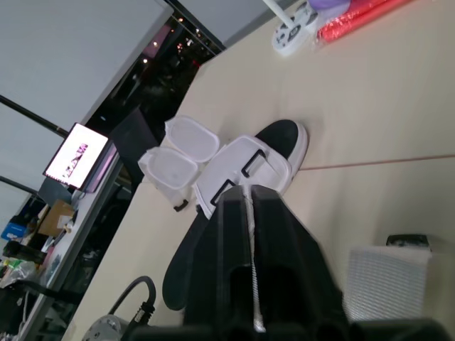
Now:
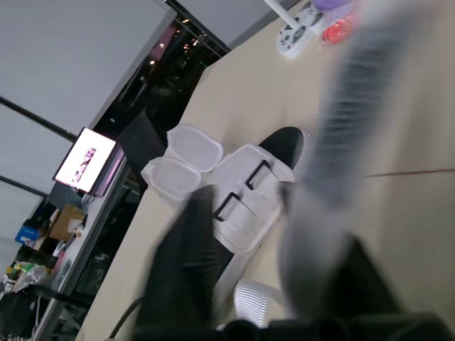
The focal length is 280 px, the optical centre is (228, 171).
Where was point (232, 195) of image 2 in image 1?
[228, 182]
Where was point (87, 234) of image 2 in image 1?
[77, 230]
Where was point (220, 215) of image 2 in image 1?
[216, 201]
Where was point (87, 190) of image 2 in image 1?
[78, 186]
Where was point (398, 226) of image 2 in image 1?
[386, 208]
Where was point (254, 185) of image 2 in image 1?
[250, 172]
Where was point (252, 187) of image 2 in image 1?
[248, 175]
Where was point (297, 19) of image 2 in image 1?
[293, 18]
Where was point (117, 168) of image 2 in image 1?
[109, 164]
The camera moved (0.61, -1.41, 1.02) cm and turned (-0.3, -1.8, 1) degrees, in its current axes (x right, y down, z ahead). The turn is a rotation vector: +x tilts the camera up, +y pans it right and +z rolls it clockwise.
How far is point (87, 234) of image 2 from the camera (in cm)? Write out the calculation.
Match in image 1: (77, 230)
Lens distortion: small
Corrected for the turn = (77, 230) rotated by (0.3, 1.8, -1) degrees = (89, 230)
Disparity in y = 230 − 234 = -4 px, too small to triangulate
Depth by eye ≈ 114.5 cm
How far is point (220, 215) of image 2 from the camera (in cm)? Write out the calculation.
Match in image 1: (216, 201)
Lens distortion: small
Corrected for the turn = (216, 201) rotated by (0.3, 1.8, -1) degrees = (225, 200)
Disparity in y = 200 − 215 = -15 px
Pixels from centre = 200 − 171 = 29 px
Depth = (focal length × move down − pixels from centre × move ahead) ÷ disparity = (280 × (-1.41) − 29 × 1.02) ÷ (-15) = (-394.8 − 29.58) ÷ (-15) = -424.38 ÷ (-15) = 28.3 cm
